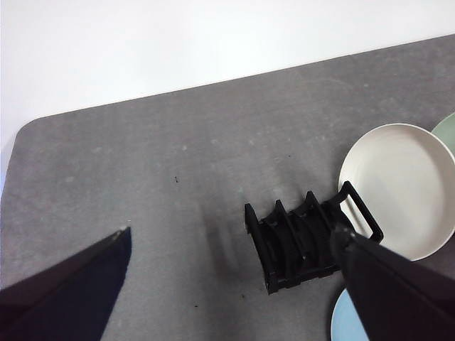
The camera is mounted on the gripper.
In the end effector's own frame, reaching the blue plate at (346,328) takes a move of 6.3 inches to the right, 11.7 inches down and 9.3 inches forward.
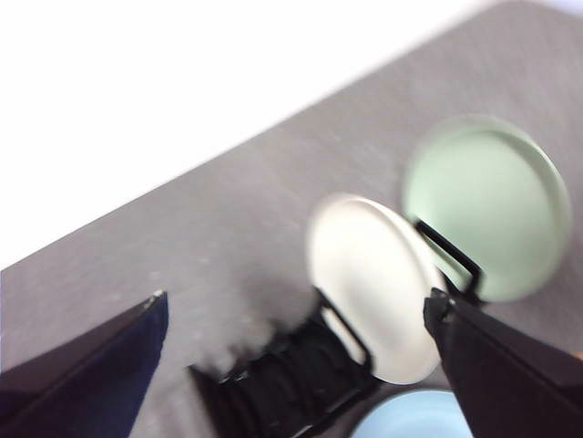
In the end effector's own frame, reaching the blue plate at (417,414) takes a move of 5.1 inches to the right, 11.3 inches down and 9.3 inches forward.
